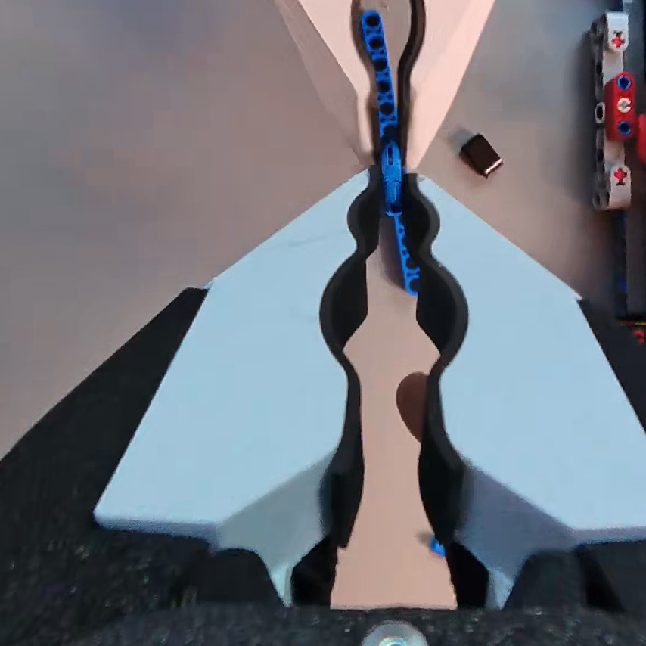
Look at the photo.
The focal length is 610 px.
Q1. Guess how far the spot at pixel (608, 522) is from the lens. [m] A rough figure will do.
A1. 0.06 metres

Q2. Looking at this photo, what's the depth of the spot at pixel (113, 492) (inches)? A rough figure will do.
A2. 3 inches

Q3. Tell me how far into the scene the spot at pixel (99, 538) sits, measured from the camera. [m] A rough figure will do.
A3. 0.07 metres

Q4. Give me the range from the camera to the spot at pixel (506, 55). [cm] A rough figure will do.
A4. 21 centimetres

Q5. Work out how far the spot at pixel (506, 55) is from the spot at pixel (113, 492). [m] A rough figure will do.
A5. 0.20 metres

